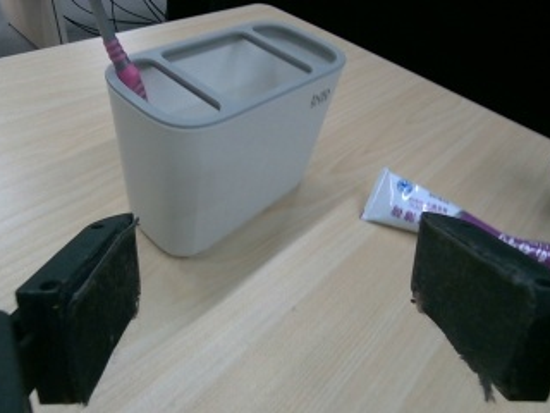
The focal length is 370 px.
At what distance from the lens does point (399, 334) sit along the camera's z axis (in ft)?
0.804

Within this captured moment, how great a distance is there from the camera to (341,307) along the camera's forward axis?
25.1cm

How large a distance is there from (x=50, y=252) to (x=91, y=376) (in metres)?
0.200

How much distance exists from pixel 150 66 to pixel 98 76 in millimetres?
223

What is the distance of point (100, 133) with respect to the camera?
327mm

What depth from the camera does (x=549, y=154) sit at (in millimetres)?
446

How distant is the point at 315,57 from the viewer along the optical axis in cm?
26.5

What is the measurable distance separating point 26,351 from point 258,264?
20.4cm

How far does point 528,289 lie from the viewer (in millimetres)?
65

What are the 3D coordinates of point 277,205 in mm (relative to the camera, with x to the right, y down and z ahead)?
(2, -1, 304)

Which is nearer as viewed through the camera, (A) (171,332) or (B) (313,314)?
(A) (171,332)

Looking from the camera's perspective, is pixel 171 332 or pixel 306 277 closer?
pixel 171 332

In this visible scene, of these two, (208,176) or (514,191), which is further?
(514,191)

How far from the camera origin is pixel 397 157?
38.5cm

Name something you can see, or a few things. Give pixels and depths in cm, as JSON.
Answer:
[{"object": "grey holder", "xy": [227, 129], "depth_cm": 18.6}, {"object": "pink toothbrush", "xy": [116, 52], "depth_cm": 18.0}]

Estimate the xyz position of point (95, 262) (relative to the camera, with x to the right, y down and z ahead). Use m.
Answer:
(-0.036, 0.011, 0.072)

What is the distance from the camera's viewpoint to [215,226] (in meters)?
0.246

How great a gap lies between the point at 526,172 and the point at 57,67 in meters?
0.515
